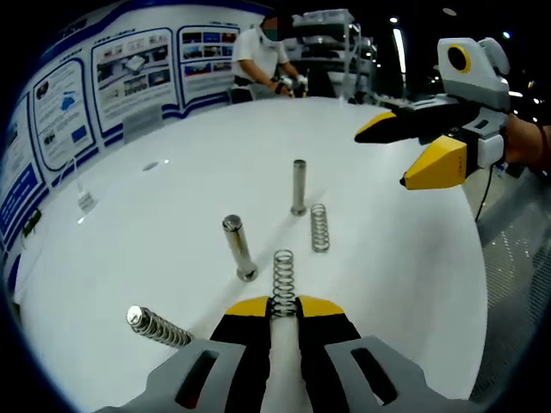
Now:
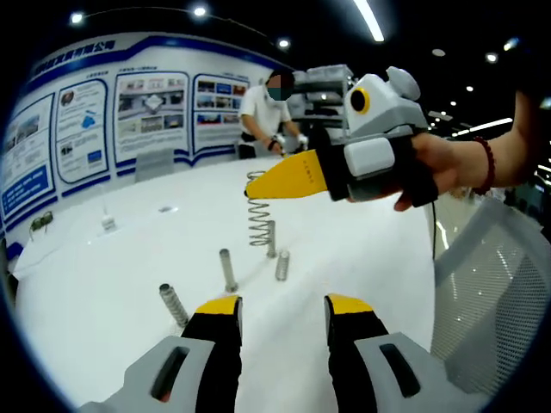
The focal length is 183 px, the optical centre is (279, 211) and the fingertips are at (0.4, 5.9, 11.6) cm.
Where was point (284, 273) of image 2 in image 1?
[324, 241]
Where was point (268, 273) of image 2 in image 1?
[297, 238]
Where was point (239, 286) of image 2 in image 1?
[259, 269]
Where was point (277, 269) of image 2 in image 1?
[313, 235]
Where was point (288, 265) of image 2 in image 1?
[327, 228]
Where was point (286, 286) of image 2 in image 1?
[330, 262]
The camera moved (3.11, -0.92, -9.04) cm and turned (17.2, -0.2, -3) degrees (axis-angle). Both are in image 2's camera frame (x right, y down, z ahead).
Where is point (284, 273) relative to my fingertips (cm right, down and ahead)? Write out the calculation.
In image 1: (324, 241)
Lens distortion: small
Corrected for the turn = (324, 241) rotated by (-17.2, 0.2, 3) degrees = (326, 305)
Disparity in x = 326 − 284 = 42 px
Pixels from centre = 326 − 279 = 47 px
Depth = (focal length × move right − pixels from centre × move ahead) ÷ disparity = (183 × 3.11 − 47 × (-9.04)) ÷ 42 = (569.13 − (-424.88)) ÷ 42 = 994.01 ÷ 42 = 23.7 cm
Right of the camera ≈ 0.7 cm
Down from the camera ≈ 8.5 cm
From the fingertips = (right, down, depth) − fingertips = (0.7, 8.5, 23.7) − (0.4, 5.9, 11.6) = (0.3, 2.6, 12.1) cm
Would closing now pinch that exact spot? no
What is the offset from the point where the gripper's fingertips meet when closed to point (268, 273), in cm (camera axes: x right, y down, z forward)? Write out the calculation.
In image 1: (297, 238)
Lens distortion: too large to triangulate
Depth by eye ≈ 24.0 cm
Right of the camera ≈ -1.6 cm
Down from the camera ≈ 8.5 cm
From the fingertips = (right, down, depth) − fingertips = (-1.6, 8.5, 24.0) − (0.4, 5.9, 11.6) = (-2.0, 2.6, 12.4) cm
Would closing now pinch that exact spot? no
